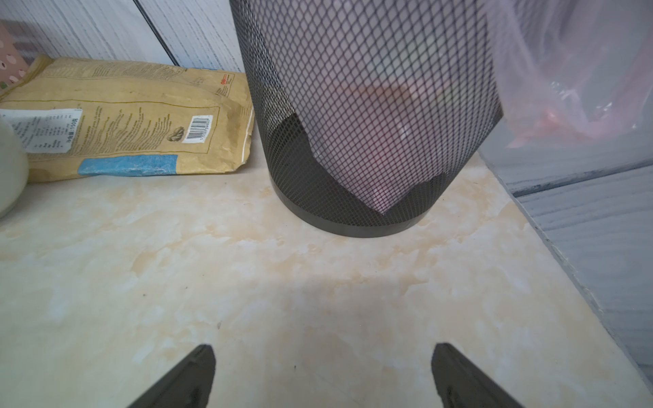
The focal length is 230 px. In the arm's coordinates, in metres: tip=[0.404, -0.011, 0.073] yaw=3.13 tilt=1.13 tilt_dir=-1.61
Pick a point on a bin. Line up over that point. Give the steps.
Bin: at (353, 198)
Where the gripper would land: (318, 363)
Offset right in the picture ≈ 0.022 m
Offset up in the picture ≈ 0.094 m
Picture right, in the arm's axes = (cos(yaw), sin(yaw)) = (cos(3.13), sin(3.13)) = (-1.000, 0.012)
Picture up, in the arm's axes = (-sin(yaw), cos(yaw)) = (-0.012, -1.000)
Move = offset right × picture right + offset up × picture up = 0.022 × (-1.000, 0.012) + 0.094 × (-0.012, -1.000) = (-0.023, -0.094) m
Target = tip + move = (0.404, -0.011) + (-0.023, -0.094) = (0.381, -0.105) m
Distance to move = √((-0.023)² + (-0.094)²) = 0.097 m
Lined up before moving (within 0.02 m)? 0.097 ≥ 0.02, so no
